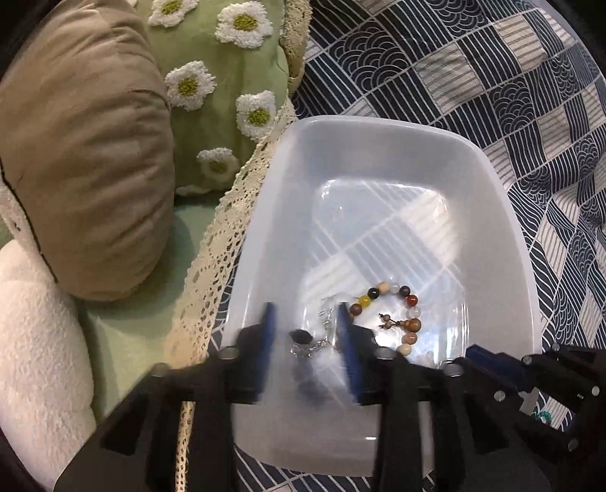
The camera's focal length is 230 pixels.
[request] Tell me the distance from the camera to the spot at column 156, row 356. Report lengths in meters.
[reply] 0.18 meters
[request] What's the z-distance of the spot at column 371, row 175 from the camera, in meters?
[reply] 0.25 meters
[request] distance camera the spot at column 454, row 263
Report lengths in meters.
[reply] 0.19 meters
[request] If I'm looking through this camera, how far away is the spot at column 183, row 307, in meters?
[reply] 0.17 meters
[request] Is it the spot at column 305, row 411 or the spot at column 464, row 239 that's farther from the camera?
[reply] The spot at column 464, row 239
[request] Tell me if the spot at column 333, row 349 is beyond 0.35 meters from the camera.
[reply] No
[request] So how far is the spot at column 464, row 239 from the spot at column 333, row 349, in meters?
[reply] 0.17 meters
